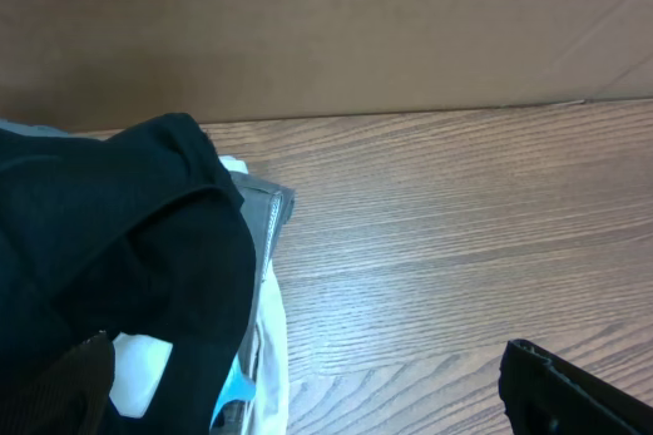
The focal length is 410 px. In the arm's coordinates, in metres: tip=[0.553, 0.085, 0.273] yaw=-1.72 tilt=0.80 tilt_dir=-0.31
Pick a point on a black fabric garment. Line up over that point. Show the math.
Black fabric garment: at (78, 235)
Where the gripper would land: (256, 351)
Error right in the picture ≈ -0.079 m
Error up in the picture ≈ 0.042 m
Picture right, in the arm's axes = (cos(yaw), sin(yaw)) = (cos(-1.72), sin(-1.72)) = (-0.149, -0.989)
Picture up, in the arm's axes = (-sin(yaw), cos(yaw)) = (0.989, -0.149)
Move = error right · picture right + error up · picture up = -0.079 · (-0.149, -0.989) + 0.042 · (0.989, -0.149) = (0.053, 0.072) m
New position = tip + move = (0.553, 0.085) + (0.053, 0.072) = (0.606, 0.157) m
Length of the move = √(0.053² + 0.072²) = 0.089 m
Already lined up (within 0.02 m)? 0.089 ≥ 0.02, so no
